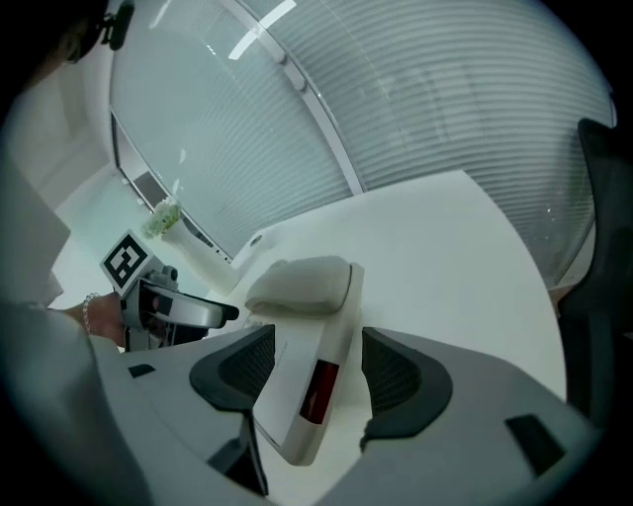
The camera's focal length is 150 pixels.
### Can you tell me whether the surface at 369,185 or the surface at 206,209 is closer to the camera?
surface at 369,185

### the camera and the surface at 278,234 less than 77 cm apart? True or false?
True.

### Which one is less deep in the scene, the surface at 315,144 or the surface at 392,271?
surface at 392,271

### Distance from camera to the surface at 275,201: does it exceed 100 cm? True or false?
False.

